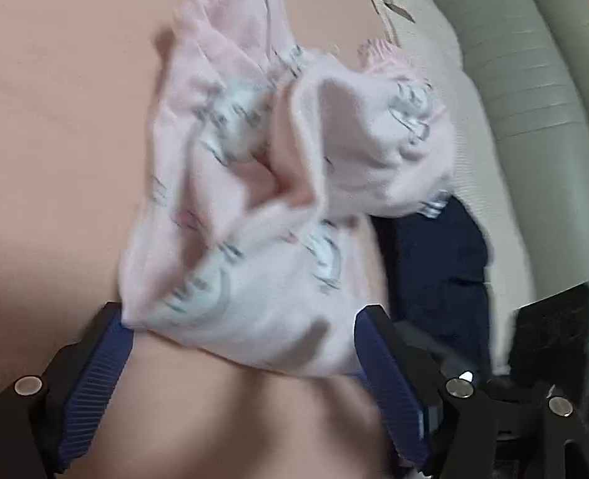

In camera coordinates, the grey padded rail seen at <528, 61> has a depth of 82.5 centimetres.
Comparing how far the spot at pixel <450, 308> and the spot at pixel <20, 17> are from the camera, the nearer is the spot at pixel <20, 17>.
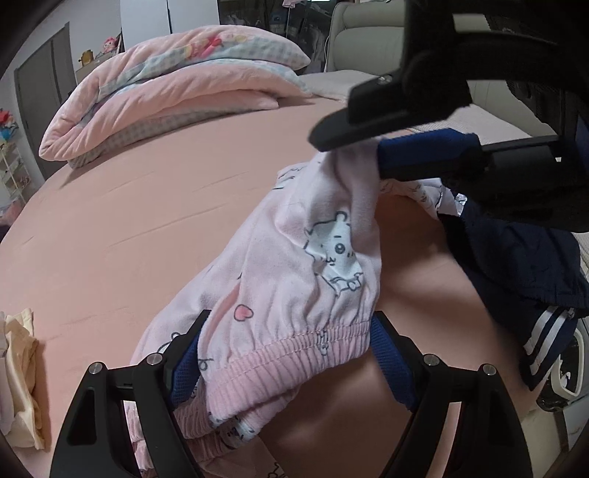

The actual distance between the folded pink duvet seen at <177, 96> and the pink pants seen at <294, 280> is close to 64.5 centimetres.
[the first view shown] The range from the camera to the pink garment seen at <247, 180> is 14.1 centimetres.
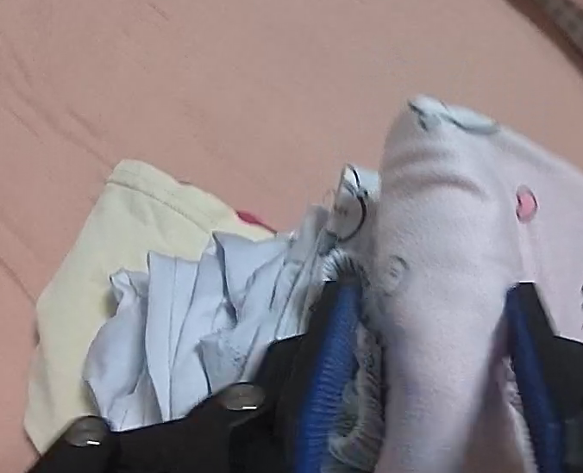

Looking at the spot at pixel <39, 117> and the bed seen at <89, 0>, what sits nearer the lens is the spot at pixel <39, 117>.
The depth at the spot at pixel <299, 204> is 39.7 centimetres.
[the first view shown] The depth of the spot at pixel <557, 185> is 79.8 centimetres.
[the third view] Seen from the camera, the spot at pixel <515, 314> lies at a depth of 10.9 centimetres.
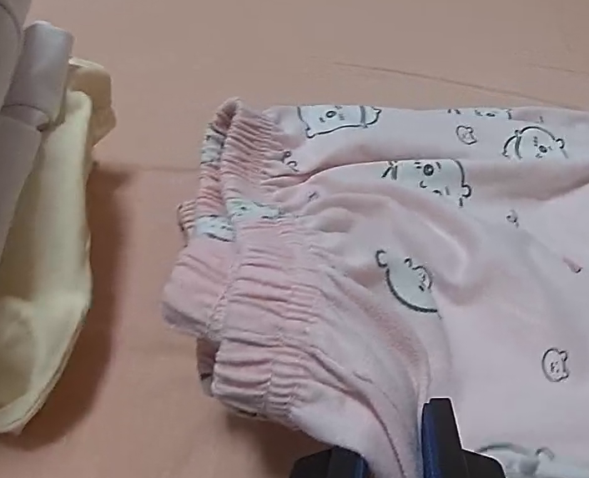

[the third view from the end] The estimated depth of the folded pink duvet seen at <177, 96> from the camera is 45.9 centimetres.
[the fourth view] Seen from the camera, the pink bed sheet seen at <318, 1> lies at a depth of 41.6 centimetres.
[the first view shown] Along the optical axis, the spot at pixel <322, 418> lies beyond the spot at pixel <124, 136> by 8.0 centimetres.
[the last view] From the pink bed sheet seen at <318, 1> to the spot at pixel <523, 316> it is 34.7 centimetres.
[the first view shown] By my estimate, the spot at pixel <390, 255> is 34.2 centimetres from the camera.
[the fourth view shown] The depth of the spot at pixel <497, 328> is 16.6 centimetres.
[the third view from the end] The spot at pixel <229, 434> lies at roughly 8.4 centimetres from the camera.
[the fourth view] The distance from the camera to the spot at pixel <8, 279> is 16.3 centimetres.
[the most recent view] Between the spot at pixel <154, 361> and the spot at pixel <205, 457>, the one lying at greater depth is the spot at pixel <154, 361>.
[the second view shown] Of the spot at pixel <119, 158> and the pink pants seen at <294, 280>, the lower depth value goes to the pink pants seen at <294, 280>.
